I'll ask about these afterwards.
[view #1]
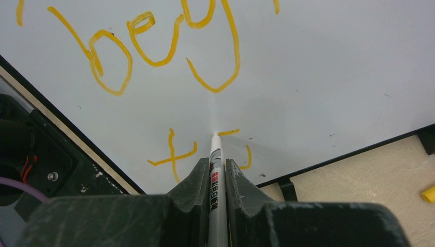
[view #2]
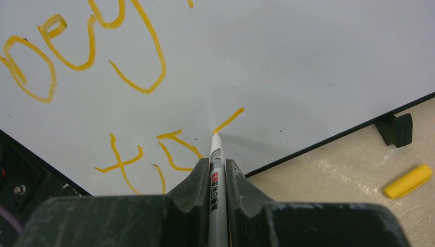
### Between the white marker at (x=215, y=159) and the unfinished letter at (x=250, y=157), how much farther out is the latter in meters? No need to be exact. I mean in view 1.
By about 0.08 meters.

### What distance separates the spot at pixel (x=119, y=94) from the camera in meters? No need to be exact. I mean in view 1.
Approximately 0.17 meters.

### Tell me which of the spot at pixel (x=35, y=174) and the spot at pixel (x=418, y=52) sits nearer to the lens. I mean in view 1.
The spot at pixel (x=418, y=52) is in front.

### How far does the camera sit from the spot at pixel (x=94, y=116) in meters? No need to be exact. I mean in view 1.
It's 0.17 meters away.

